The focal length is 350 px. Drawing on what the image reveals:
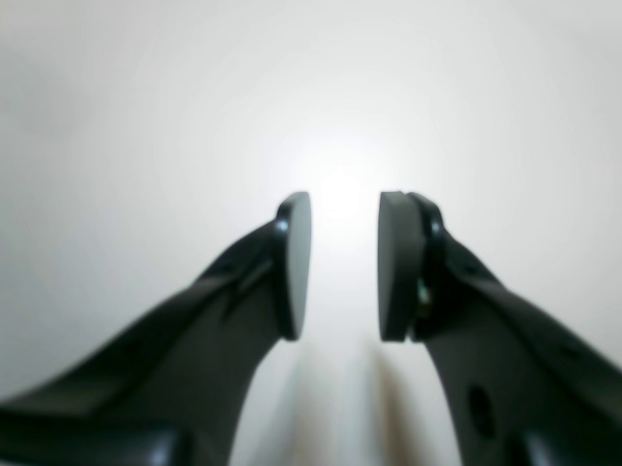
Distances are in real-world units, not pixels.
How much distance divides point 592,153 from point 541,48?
91 mm

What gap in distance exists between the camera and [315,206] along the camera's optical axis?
8.07 inches

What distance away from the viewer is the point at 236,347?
0.080 metres

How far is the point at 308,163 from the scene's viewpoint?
0.717 ft

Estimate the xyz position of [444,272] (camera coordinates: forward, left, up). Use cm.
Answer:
(8.1, -3.2, -0.9)

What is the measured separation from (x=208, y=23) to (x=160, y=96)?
0.255 ft

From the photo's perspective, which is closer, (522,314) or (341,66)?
(522,314)

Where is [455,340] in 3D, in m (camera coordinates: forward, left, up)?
(0.078, -0.033, -0.025)

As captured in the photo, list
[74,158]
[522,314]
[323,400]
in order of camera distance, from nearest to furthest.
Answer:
[522,314], [323,400], [74,158]

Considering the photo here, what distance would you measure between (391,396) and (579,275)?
0.116 metres

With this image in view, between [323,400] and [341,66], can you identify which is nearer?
[323,400]

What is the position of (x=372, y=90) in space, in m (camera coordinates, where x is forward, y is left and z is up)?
(0.236, -0.042, 0.097)

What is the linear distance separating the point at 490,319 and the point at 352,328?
4.53 inches

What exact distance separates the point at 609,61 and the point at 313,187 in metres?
0.224

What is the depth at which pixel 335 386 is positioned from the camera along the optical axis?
0.539 feet

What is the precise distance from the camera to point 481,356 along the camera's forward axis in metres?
0.067

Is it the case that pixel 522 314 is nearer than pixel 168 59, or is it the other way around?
pixel 522 314

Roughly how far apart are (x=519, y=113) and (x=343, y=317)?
0.172 m

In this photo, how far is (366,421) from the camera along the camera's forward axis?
15.6 centimetres

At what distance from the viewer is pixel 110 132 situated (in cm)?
24.9

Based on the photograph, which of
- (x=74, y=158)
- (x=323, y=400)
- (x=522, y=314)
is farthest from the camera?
(x=74, y=158)

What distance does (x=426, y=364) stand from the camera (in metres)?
0.162

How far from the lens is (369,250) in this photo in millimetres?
189
